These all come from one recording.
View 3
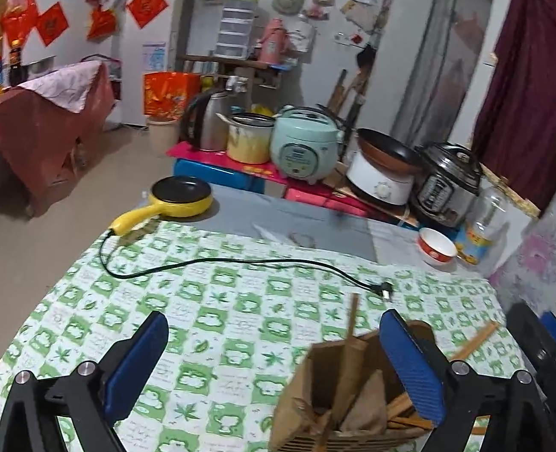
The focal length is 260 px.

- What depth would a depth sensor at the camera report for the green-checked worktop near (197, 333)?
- Roughly 32.6 cm
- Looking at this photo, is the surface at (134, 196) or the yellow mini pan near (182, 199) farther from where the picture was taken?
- The surface at (134, 196)
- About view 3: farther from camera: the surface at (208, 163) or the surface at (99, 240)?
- The surface at (208, 163)
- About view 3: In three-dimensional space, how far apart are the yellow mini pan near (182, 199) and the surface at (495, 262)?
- Roughly 94.7 cm
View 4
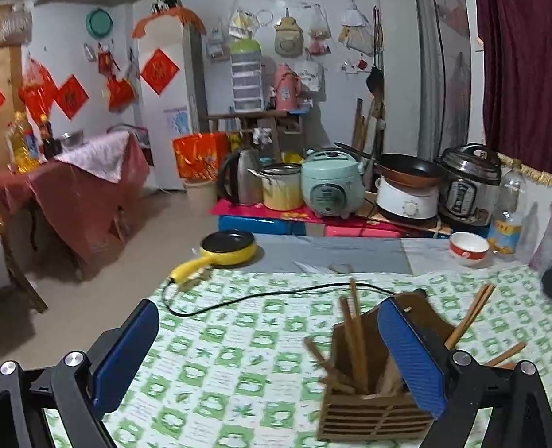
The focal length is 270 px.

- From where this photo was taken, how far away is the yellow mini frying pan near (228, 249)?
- Roughly 67.9 cm
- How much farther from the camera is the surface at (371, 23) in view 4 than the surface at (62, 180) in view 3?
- 41.8 cm
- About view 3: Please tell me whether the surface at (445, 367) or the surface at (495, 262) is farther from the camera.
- The surface at (495, 262)
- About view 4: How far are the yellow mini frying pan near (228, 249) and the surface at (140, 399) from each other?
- Roughly 43.0 cm
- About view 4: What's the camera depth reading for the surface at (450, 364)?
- Roughly 6.2 cm
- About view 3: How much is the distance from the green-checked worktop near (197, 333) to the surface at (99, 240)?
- Roughly 28.7 cm
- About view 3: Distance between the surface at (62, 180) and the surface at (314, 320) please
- Roughly 178.1 cm
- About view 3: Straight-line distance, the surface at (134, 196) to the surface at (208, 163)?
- Roughly 78.9 cm
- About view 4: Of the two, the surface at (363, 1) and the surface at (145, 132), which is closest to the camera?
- The surface at (363, 1)
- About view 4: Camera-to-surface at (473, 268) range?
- Roughly 56.0 cm
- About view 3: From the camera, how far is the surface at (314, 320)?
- Roughly 39.0 cm
